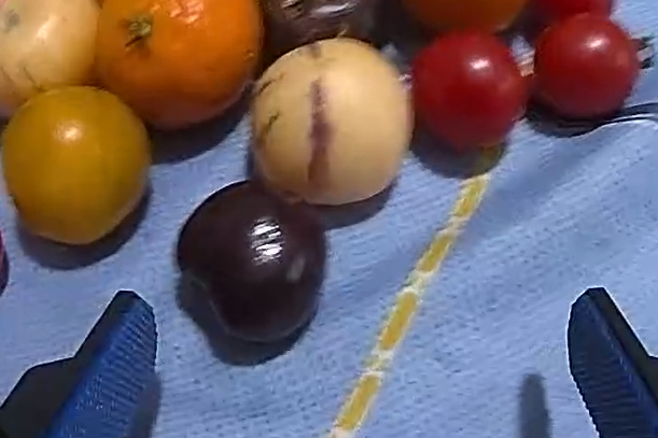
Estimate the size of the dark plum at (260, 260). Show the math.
True span ≈ 3.3 cm
Endpoints: (213, 194), (306, 324)
Apparent span = √((306 - 213)² + (324 - 194)²) = 160 px
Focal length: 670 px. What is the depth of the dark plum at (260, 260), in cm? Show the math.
Depth = focal length · true span / apparent span = 670 · 3.3 / 160 = 13.8 cm
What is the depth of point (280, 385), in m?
0.134
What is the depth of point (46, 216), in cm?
14.0
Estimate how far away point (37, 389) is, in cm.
8.4
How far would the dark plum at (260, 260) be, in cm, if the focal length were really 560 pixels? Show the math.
Depth = focal length · true span / apparent span = 560 · 3.3 / 160 = 11.6 cm
